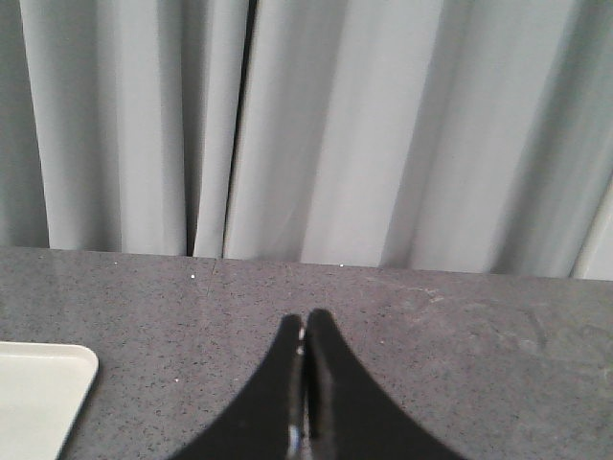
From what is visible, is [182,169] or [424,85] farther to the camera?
[182,169]

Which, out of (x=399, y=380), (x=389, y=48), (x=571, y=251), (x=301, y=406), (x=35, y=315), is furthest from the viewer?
(x=571, y=251)

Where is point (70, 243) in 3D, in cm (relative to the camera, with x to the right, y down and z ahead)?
(-33.0, 3.5, 67.3)

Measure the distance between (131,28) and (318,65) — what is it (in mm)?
227

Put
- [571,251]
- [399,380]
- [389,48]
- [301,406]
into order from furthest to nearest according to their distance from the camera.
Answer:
[571,251] → [389,48] → [399,380] → [301,406]

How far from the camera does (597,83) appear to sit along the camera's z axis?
61.8cm

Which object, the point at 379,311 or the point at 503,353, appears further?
the point at 379,311

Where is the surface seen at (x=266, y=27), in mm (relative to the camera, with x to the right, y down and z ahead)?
(-43, -225, 557)

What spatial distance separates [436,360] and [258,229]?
29.5 centimetres

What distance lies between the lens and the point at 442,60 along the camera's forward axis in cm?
59.0

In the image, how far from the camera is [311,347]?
93 mm

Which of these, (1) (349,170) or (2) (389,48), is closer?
(2) (389,48)

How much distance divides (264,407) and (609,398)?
57.2cm

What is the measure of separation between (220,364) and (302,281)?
0.615 feet

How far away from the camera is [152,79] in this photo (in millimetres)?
569

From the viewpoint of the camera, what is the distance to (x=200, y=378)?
48.0 centimetres

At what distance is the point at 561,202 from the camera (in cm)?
69.6

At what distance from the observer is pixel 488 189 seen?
670 millimetres

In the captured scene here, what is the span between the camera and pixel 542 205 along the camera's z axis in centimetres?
71.1

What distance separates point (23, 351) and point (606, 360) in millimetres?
647

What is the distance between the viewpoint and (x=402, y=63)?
58.3 cm

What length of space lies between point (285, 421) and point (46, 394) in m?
0.458

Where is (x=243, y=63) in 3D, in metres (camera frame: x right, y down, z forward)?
(-0.074, -0.194, 0.591)
